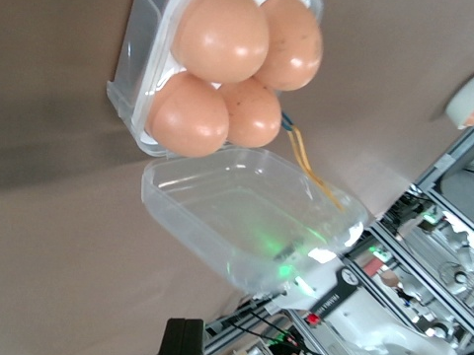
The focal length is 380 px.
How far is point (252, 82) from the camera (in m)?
0.212
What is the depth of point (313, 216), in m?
0.249
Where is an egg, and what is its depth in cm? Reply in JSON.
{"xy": [221, 35], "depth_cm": 15.6}
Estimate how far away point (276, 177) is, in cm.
26.8
